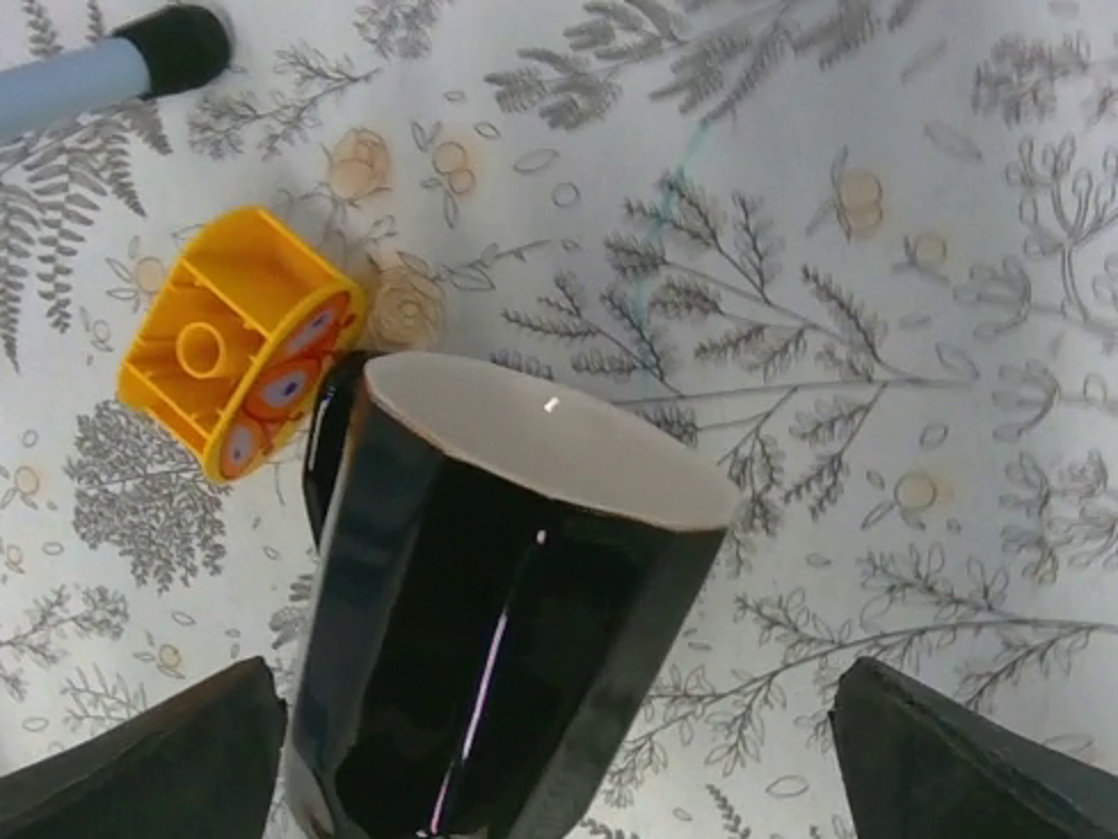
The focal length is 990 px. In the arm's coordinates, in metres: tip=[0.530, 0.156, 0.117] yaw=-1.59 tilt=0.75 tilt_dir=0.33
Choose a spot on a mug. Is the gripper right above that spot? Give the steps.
Mug: pixel (520, 520)
Spot straight below the gripper: (619, 623)
Error right in the picture ≈ -0.014 m
Error up in the picture ≈ 0.021 m
Picture right, in the arm's axes = (cos(yaw), sin(yaw)) = (cos(-1.59), sin(-1.59)) = (-0.019, -1.000)
Picture up, in the arm's axes = (-sin(yaw), cos(yaw)) = (1.000, -0.019)
Move = error right × picture right + error up × picture up = -0.014 × (-0.019, -1.000) + 0.021 × (1.000, -0.019) = (0.021, 0.014) m
New position = tip + move = (0.530, 0.156) + (0.021, 0.014) = (0.551, 0.170) m
Length of the move = √(0.021² + 0.014²) = 0.025 m
Lined up (within 0.02 m)? 0.025 ≥ 0.02, so no
